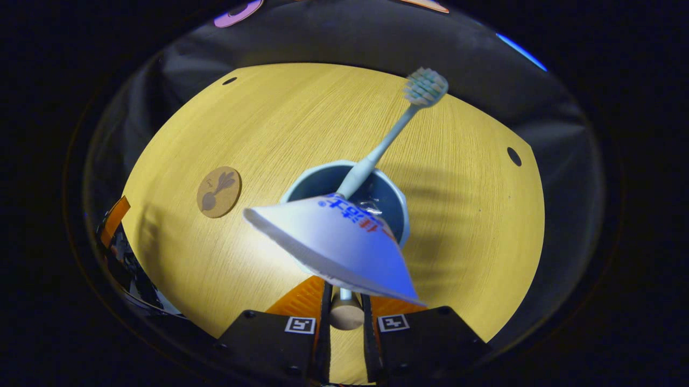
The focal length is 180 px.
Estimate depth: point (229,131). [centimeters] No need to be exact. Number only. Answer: 24
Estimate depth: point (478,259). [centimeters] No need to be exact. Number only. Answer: 17
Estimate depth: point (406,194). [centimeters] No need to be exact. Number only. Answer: 20
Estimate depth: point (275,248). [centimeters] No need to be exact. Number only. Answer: 18
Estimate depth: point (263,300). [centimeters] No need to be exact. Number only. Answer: 16
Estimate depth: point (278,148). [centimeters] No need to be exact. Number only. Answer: 23
